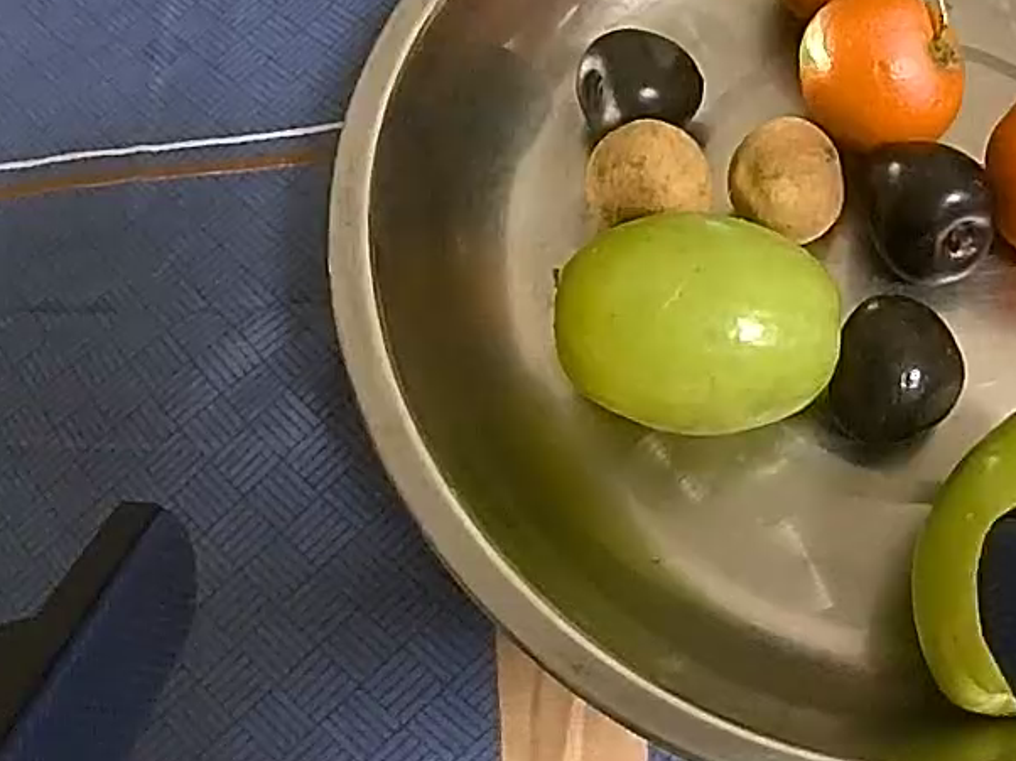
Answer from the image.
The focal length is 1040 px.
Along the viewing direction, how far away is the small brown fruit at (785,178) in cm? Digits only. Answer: 19.8
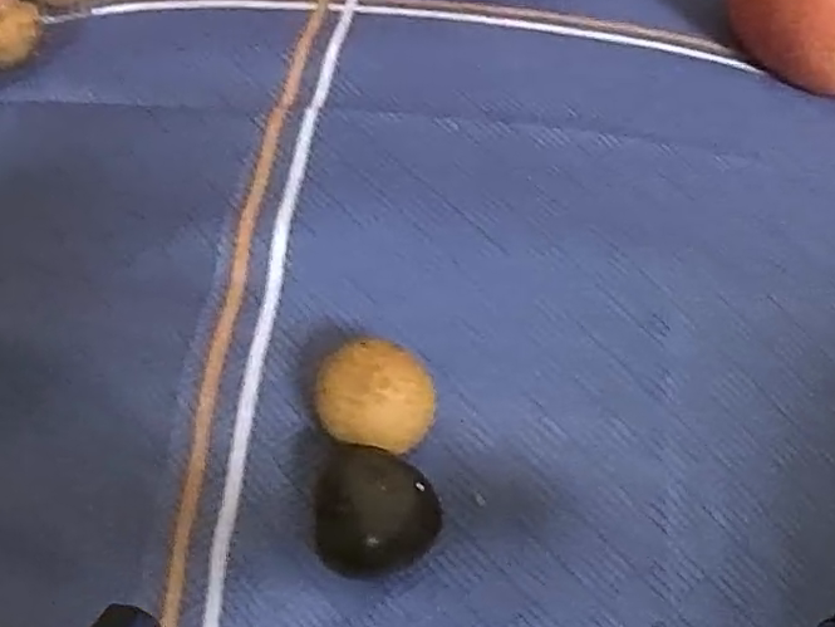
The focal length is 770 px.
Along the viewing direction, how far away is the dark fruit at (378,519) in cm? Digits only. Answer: 15.1
